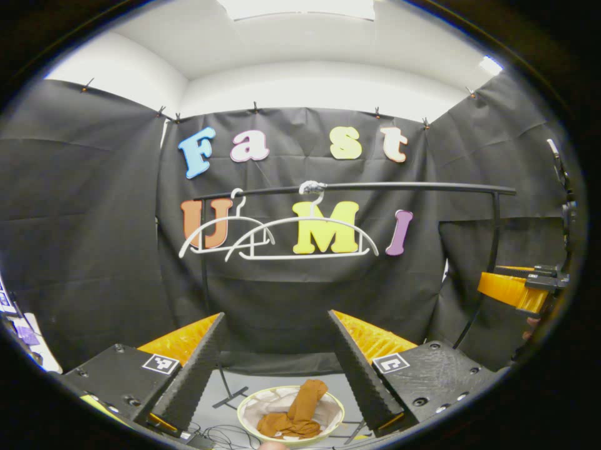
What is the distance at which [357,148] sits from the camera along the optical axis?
0.98m

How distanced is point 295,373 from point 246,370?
1.043 ft

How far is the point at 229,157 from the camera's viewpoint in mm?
1023

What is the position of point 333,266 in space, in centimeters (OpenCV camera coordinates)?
(16.8, 23.1, 96.1)

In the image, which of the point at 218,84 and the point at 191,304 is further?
the point at 218,84

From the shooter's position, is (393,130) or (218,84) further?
(218,84)

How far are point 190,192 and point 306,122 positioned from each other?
81.3 cm

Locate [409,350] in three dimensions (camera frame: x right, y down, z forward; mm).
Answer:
(59, 73, 73)

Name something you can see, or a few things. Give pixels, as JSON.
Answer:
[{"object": "pale round laundry hamper", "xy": [250, 407]}, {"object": "black rail", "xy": [411, 186]}]

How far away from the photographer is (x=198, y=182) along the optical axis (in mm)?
1013

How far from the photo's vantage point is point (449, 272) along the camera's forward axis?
2.772ft

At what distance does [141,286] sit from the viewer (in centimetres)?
78.5

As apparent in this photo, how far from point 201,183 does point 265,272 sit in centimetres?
66.7

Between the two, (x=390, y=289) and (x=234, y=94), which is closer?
(x=390, y=289)

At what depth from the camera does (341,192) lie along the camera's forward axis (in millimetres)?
971

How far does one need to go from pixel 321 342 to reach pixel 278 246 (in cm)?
71.9

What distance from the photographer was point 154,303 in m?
0.84

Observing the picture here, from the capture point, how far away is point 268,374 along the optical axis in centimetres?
94.1
